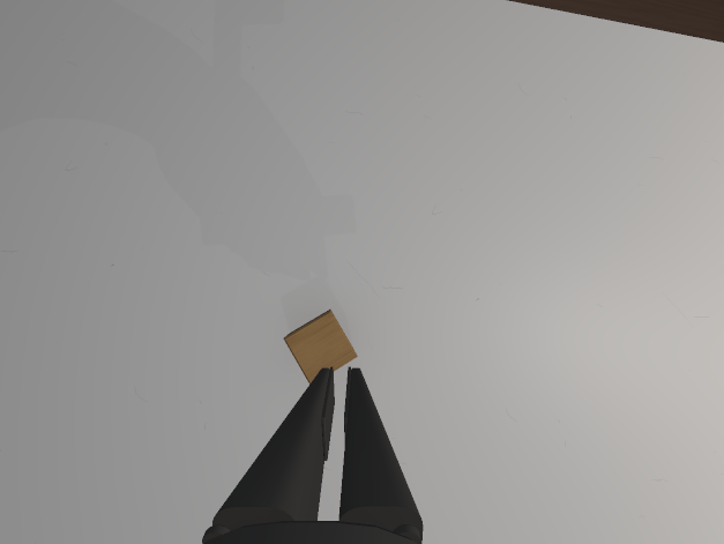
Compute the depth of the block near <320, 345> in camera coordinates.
~17.1 cm
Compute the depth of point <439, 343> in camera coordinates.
~20.9 cm
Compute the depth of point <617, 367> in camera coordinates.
~22.1 cm
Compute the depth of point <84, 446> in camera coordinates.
~18.1 cm
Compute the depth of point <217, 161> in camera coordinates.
~20.4 cm
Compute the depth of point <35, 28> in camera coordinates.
~19.9 cm
